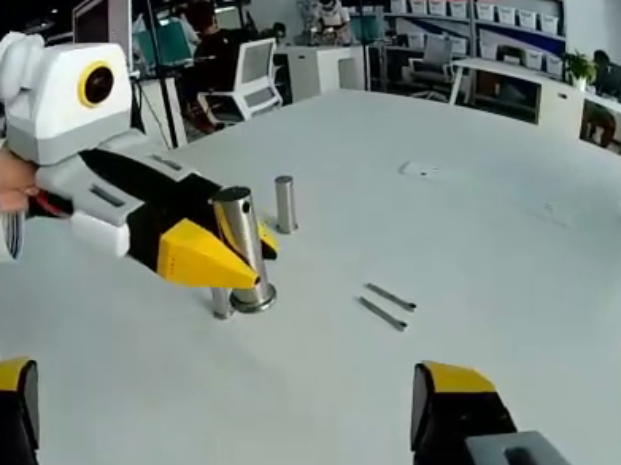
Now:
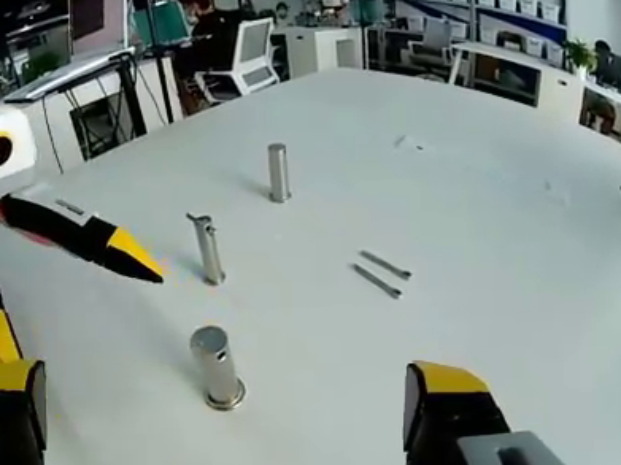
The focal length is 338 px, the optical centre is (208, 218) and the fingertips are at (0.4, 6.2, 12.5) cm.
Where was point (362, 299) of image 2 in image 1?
[368, 333]
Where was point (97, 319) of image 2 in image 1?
[103, 346]
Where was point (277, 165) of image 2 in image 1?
[284, 197]
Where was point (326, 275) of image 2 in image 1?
[332, 309]
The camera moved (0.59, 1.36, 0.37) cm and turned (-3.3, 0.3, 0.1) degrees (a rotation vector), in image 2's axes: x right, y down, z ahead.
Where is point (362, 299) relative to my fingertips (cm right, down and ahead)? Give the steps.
In image 1: (368, 333)
Lens distortion: too large to triangulate
Estimated depth ~ 24.0 cm
Right of the camera ~ 12.1 cm
Down from the camera ~ 6.4 cm
From the fingertips = (right, down, depth) - fingertips = (12.1, 6.4, 24.0) - (0.4, 6.2, 12.5) = (11.7, 0.2, 11.5) cm
Between the fingers? no
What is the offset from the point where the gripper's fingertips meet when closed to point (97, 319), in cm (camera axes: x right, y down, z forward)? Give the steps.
In image 1: (103, 346)
Lens distortion: too large to triangulate
Estimated depth ~ 27.1 cm
Right of the camera ~ -9.5 cm
Down from the camera ~ 8.7 cm
From the fingertips = (right, down, depth) - fingertips = (-9.5, 8.7, 27.1) - (0.4, 6.2, 12.5) = (-9.9, 2.5, 14.6) cm
Between the fingers? no
